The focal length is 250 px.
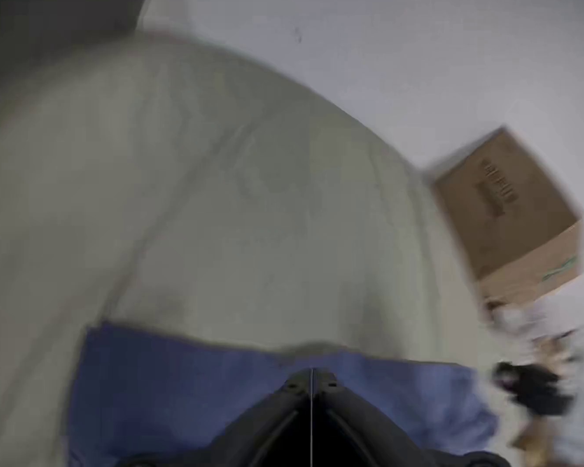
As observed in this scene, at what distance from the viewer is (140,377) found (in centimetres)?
13.6

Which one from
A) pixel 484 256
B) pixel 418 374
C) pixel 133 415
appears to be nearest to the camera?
pixel 133 415

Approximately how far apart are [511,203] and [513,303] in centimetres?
47.9

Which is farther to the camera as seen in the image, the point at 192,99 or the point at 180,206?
the point at 192,99

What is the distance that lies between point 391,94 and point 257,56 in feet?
1.720

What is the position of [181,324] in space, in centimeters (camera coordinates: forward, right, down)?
(18.2, -9.2, 7.1)

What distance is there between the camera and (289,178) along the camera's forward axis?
1.297ft

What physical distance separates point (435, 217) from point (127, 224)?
0.988 meters

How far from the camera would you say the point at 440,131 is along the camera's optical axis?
927 millimetres

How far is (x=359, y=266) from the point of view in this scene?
0.377 metres

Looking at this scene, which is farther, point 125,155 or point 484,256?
point 484,256

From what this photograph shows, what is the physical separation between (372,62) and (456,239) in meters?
0.776

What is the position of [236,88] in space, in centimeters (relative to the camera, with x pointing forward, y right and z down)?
(49.8, -12.8, -32.8)

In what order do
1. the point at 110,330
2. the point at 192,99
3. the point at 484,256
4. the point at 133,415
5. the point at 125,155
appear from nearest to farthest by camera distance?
the point at 133,415 < the point at 110,330 < the point at 125,155 < the point at 192,99 < the point at 484,256

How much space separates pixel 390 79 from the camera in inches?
31.50

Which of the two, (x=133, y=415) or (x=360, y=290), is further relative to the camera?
(x=360, y=290)

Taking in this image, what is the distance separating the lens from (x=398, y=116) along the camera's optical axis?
915 mm

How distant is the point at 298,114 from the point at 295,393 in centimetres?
62.8

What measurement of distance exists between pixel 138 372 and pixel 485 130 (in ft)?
4.498

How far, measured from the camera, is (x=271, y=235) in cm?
30.1

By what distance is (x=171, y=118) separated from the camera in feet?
1.058

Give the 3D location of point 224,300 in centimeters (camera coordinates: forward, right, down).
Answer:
(21.9, -6.3, 6.0)

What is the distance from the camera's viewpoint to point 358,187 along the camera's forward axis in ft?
1.771
